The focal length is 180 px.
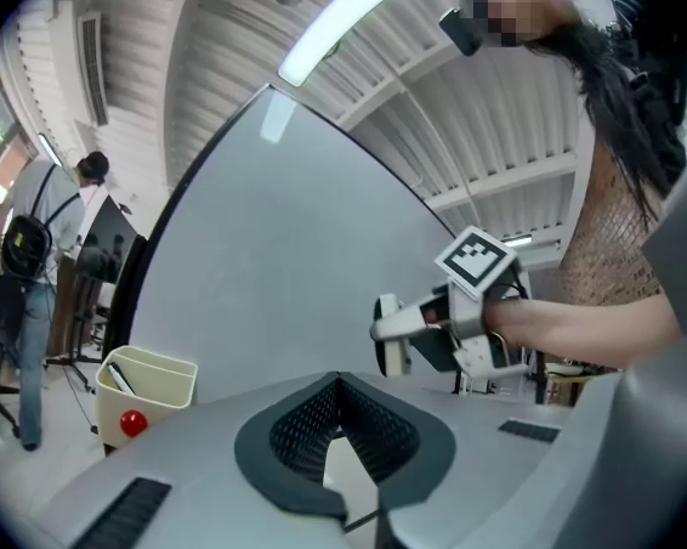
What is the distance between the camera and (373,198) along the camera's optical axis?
56.7 cm

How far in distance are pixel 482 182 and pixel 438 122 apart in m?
0.920

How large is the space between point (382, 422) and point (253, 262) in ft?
1.038

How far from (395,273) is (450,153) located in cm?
173.9

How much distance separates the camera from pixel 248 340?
11.10 inches

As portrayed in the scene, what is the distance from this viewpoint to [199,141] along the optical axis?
1475 millimetres

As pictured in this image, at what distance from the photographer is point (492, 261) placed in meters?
0.163

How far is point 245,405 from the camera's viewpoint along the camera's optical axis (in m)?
0.063

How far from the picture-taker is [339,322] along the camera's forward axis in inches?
15.92

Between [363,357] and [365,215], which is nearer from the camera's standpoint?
[363,357]

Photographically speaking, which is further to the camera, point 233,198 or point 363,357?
point 363,357

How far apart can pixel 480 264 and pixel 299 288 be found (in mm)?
304

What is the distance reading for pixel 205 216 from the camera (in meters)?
0.268

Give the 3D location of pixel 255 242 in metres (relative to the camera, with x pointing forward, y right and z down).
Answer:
(0.319, -0.163, -0.061)

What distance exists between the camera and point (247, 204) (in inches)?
12.54

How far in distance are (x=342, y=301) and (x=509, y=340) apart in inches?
12.81

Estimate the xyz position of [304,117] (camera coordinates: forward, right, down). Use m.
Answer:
(0.449, -0.118, -0.473)

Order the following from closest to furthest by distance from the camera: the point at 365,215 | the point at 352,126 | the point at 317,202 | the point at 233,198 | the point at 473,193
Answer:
1. the point at 233,198
2. the point at 317,202
3. the point at 365,215
4. the point at 352,126
5. the point at 473,193

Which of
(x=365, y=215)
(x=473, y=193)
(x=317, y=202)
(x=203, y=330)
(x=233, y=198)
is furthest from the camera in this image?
(x=473, y=193)

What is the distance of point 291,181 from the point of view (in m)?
0.389

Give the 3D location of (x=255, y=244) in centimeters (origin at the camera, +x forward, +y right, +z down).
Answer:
(31.8, -16.2, -5.6)

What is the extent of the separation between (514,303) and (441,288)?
0.088m
